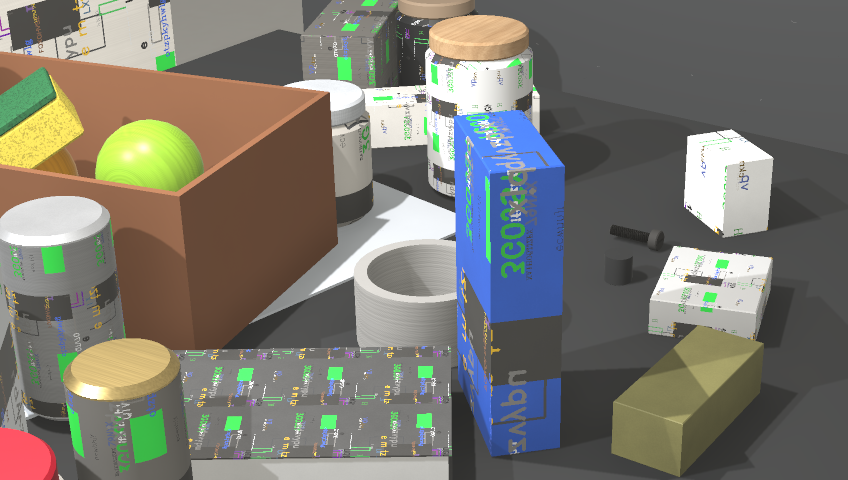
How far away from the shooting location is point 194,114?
1.080 meters

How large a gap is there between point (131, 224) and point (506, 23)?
38.3 cm

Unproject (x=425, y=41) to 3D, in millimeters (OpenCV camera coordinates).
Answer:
(1, -183, 1334)

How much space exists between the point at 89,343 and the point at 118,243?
0.081m

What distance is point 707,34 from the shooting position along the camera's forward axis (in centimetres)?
132.5

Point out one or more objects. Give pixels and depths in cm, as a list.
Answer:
- box (509,279): 77.6 cm

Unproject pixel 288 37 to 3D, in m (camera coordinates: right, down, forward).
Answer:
(-0.147, -0.220, 1.566)

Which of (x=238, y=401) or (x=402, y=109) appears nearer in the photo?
(x=238, y=401)

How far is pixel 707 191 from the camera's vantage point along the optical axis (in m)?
1.089

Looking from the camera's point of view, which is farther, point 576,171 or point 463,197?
point 576,171

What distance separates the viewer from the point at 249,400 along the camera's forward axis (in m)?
0.822

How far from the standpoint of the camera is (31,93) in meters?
1.010

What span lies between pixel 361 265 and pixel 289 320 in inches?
2.84

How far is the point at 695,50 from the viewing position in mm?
1339

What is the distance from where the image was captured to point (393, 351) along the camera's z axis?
0.869m

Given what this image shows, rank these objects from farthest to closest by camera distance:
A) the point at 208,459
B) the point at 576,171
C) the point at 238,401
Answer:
the point at 576,171 → the point at 238,401 → the point at 208,459

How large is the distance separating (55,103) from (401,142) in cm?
35.6

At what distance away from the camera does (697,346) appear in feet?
2.826
